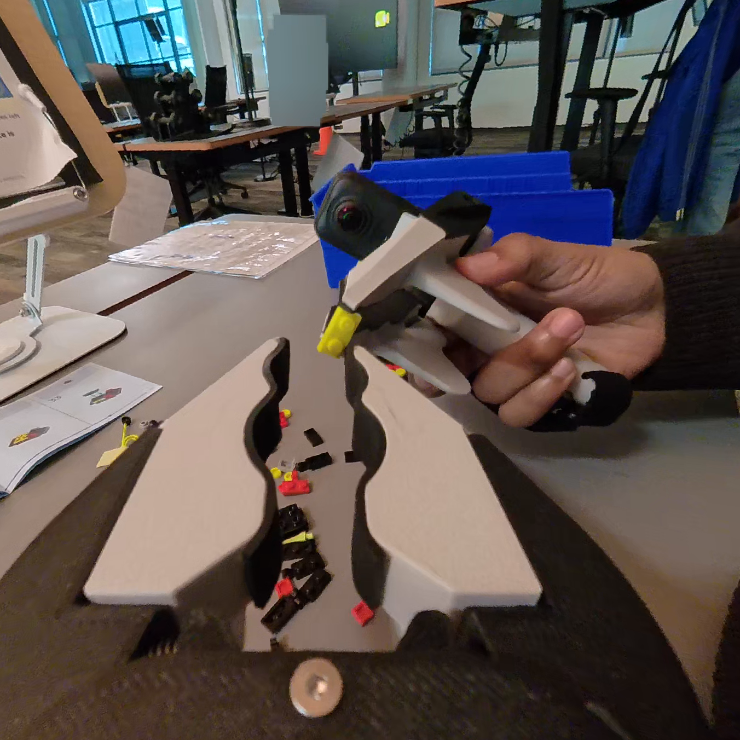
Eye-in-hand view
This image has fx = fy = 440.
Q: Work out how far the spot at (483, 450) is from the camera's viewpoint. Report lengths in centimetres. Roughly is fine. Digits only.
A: 9
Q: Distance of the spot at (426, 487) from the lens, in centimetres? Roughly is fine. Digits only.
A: 8
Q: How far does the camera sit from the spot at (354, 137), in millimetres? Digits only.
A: 4739
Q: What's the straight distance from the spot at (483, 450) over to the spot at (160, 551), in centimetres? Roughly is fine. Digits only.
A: 6
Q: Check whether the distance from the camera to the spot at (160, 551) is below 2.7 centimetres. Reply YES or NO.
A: NO
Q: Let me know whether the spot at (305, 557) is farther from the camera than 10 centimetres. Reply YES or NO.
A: YES
